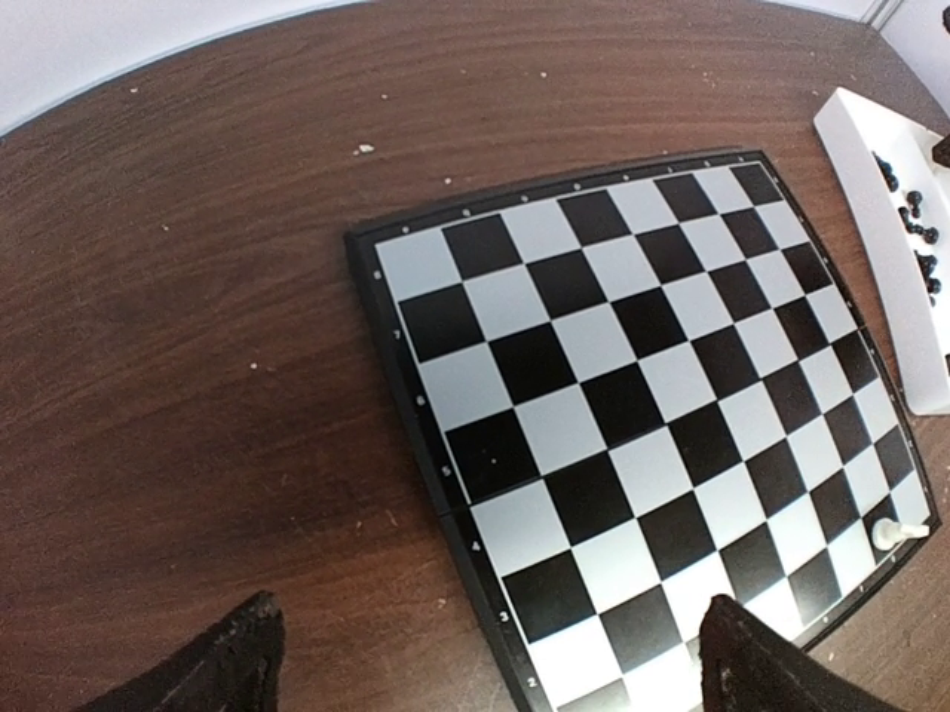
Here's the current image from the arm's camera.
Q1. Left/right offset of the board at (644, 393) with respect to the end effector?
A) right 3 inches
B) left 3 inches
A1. A) right 3 inches

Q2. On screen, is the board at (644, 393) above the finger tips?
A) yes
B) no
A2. A) yes

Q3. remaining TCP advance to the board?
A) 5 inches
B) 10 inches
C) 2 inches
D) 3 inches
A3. A) 5 inches

